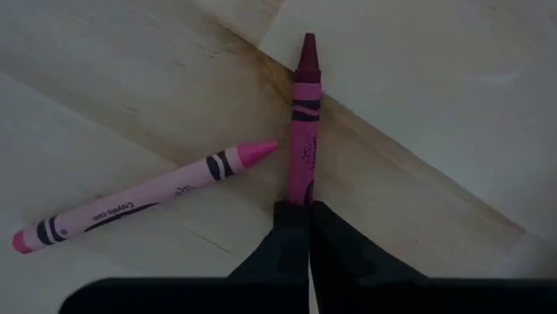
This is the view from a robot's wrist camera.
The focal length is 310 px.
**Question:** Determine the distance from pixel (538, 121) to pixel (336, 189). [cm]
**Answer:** 7.3 cm

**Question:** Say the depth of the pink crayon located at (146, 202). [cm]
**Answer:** 9.9 cm

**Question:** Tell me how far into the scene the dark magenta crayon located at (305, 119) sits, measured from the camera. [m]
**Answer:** 0.092 m

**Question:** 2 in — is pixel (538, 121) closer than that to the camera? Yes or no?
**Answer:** no

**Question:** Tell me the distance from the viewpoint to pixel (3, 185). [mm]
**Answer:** 100 mm

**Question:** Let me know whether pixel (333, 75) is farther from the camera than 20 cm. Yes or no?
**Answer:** no

